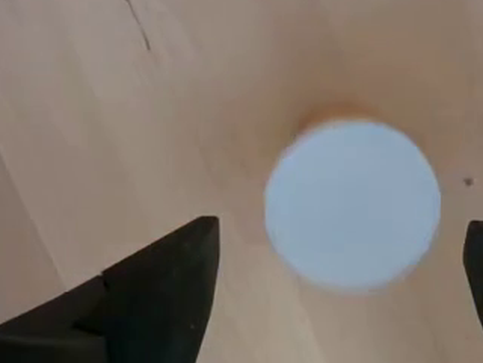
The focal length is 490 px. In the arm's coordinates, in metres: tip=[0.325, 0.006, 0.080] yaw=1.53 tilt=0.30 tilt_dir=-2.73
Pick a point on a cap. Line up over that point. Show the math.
Cap: pixel (352, 201)
Spot straight below the gripper: (347, 232)
Error right in the picture ≈ 0.002 m
Error up in the picture ≈ 0.007 m
Picture right, in the arm's axes = (cos(yaw), sin(yaw)) = (cos(1.53), sin(1.53)) = (0.041, 0.999)
Picture up, in the arm's axes = (-sin(yaw), cos(yaw)) = (-0.999, 0.041)
Move = error right * picture right + error up * picture up = 0.002 * (0.041, 0.999) + 0.007 * (-0.999, 0.041) = (-0.007, 0.002) m
Goal = tip + move = (0.325, 0.006) + (-0.007, 0.002) = (0.318, 0.008) m
Length of the move = sqrt((-0.007)^2 + 0.002^2) = 0.007 m
Lined up before moving (within 0.02 m)? 0.007 < 0.02, so yes
